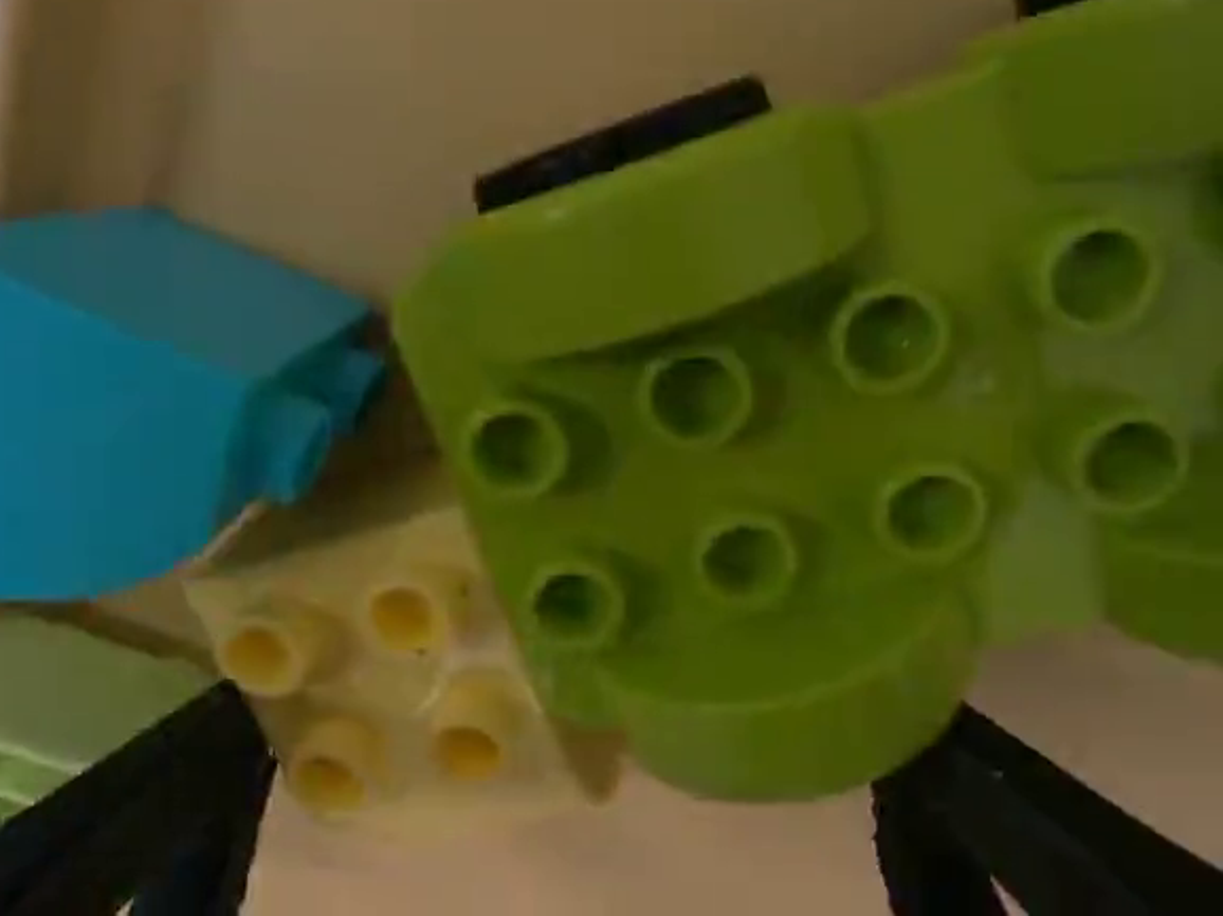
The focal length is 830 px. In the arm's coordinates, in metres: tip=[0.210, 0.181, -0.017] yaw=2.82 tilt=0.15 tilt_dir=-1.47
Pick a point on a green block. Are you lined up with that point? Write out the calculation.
Green block: pixel (822, 402)
Where the gripper would land: (568, 715)
Offset right in the picture ~ 0.022 m
Offset up in the picture ~ 0.043 m
Picture right, in the arm's axes = (cos(yaw), sin(yaw)) = (cos(2.82), sin(2.82)) = (-0.949, 0.316)
Picture up, in the arm's axes = (-sin(yaw), cos(yaw)) = (-0.316, -0.949)
Move = offset right * picture right + offset up * picture up = 0.022 * (-0.949, 0.316) + 0.043 * (-0.316, -0.949) = (-0.034, -0.034) m
New position = tip + move = (0.210, 0.181) + (-0.034, -0.034) = (0.176, 0.147) m
Length of the move = sqrt((-0.034)**2 + (-0.034)**2) = 0.048 m
Lined up (within 0.02 m)? 0.048 >= 0.02, so no
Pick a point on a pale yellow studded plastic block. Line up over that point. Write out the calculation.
Pale yellow studded plastic block: pixel (369, 650)
Where the gripper would land: (568, 715)
Offset right in the picture ~ -0.020 m
Offset up in the picture ~ 0.012 m
Picture right, in the arm's axes = (cos(yaw), sin(yaw)) = (cos(2.82), sin(2.82)) = (-0.949, 0.316)
Picture up, in the arm's axes = (-sin(yaw), cos(yaw)) = (-0.316, -0.949)
Move = offset right * picture right + offset up * picture up = -0.020 * (-0.949, 0.316) + 0.012 * (-0.316, -0.949) = (0.015, -0.018) m
New position = tip + move = (0.210, 0.181) + (0.015, -0.018) = (0.225, 0.163) m
Length of the move = sqrt(0.015**2 + (-0.018)**2) = 0.023 m
Lined up to begin with (within 0.02 m)? 0.023 >= 0.02, so no
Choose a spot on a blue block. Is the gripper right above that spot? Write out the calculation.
Blue block: pixel (115, 377)
Where the gripper would land: (568, 715)
Offset right in the picture ~ -0.035 m
Offset up in the picture ~ 0.045 m
Picture right, in the arm's axes = (cos(yaw), sin(yaw)) = (cos(2.82), sin(2.82)) = (-0.949, 0.316)
Picture up, in the arm's axes = (-sin(yaw), cos(yaw)) = (-0.316, -0.949)
Move = offset right * picture right + offset up * picture up = -0.035 * (-0.949, 0.316) + 0.045 * (-0.316, -0.949) = (0.019, -0.054) m
New position = tip + move = (0.210, 0.181) + (0.019, -0.054) = (0.229, 0.127) m
Length of the move = sqrt(0.019**2 + (-0.054)**2) = 0.057 m
Lined up (within 0.02 m)? 0.057 >= 0.02, so no
